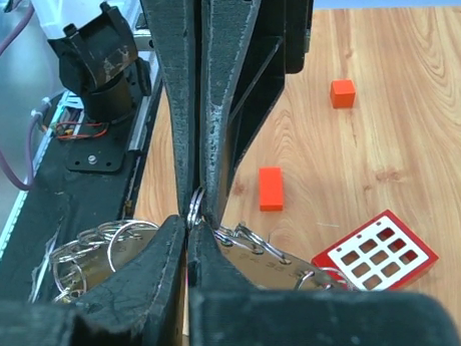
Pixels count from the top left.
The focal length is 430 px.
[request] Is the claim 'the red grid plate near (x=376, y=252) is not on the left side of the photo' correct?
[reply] Yes.
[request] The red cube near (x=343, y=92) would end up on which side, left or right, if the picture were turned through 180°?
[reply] Left.
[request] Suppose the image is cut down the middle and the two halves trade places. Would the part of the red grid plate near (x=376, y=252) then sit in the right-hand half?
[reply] No.
